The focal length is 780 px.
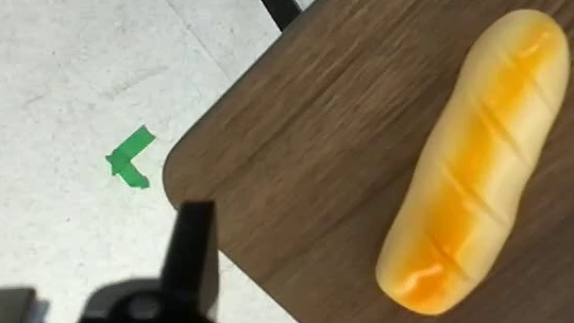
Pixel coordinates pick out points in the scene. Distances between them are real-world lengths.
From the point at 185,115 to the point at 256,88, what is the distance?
69.2cm

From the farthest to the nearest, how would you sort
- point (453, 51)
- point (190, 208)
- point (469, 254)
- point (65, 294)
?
1. point (65, 294)
2. point (453, 51)
3. point (469, 254)
4. point (190, 208)

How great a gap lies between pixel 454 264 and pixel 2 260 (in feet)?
3.079

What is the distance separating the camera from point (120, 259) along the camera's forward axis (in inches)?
39.83

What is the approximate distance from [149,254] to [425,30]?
803 millimetres

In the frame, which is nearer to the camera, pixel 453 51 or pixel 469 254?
pixel 469 254

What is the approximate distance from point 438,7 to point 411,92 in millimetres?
28

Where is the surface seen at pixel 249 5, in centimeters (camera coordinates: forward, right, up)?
(89.3, -4.3, 17.9)

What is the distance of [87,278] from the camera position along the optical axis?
102.8 cm

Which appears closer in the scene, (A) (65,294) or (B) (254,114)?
(B) (254,114)

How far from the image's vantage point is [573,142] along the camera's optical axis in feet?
0.823

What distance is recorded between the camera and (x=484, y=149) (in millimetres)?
205

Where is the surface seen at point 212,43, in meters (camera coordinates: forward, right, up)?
(0.912, -0.088, 0.139)

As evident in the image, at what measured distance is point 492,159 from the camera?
0.671 feet

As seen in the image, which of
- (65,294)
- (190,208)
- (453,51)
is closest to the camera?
(190,208)

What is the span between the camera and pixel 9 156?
99.3cm

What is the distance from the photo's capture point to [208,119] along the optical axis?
0.264m

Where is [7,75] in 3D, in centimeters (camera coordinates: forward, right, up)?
(96.2, -34.2, 10.5)

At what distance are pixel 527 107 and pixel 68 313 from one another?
0.940 meters

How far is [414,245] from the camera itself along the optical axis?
0.686 feet

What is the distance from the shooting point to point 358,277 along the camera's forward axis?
0.274 m

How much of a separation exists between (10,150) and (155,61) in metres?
0.228
